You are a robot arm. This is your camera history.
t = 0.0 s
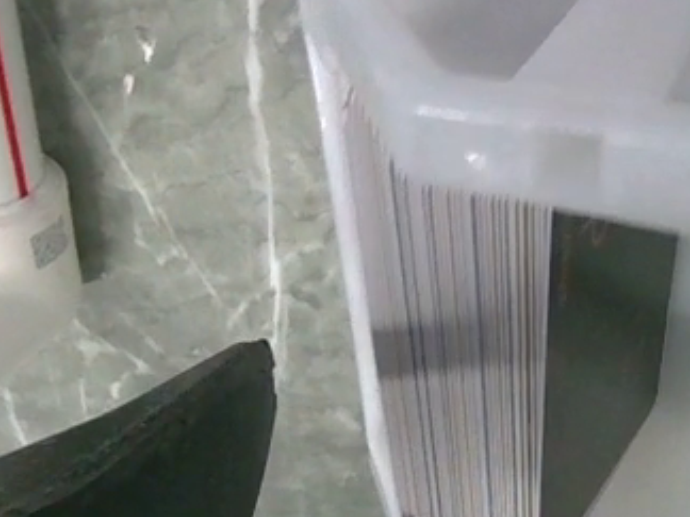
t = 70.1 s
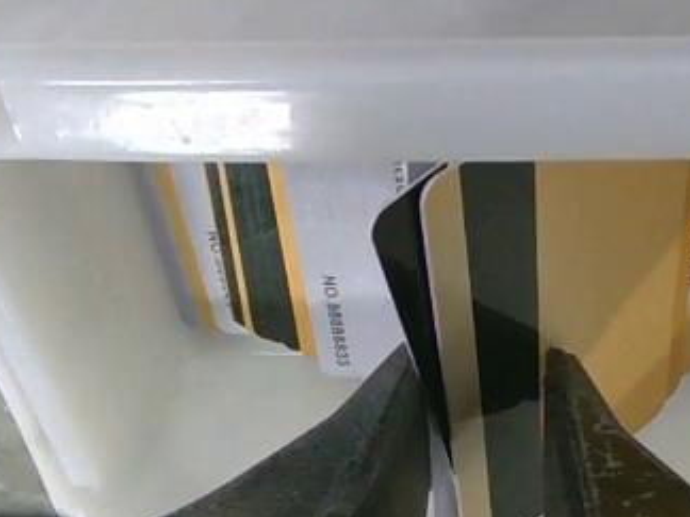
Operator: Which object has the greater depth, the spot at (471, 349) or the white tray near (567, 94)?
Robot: the spot at (471, 349)
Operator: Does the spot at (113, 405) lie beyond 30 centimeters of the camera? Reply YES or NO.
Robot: NO
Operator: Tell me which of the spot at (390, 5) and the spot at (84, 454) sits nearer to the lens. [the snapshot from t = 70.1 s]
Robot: the spot at (390, 5)
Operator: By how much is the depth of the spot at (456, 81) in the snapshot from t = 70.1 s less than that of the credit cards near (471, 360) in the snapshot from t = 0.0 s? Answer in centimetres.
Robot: 5.0 centimeters
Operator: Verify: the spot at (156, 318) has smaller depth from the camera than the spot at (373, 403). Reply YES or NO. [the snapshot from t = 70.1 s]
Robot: NO
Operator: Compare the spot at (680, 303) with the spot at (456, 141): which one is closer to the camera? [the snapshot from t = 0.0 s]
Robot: the spot at (456, 141)
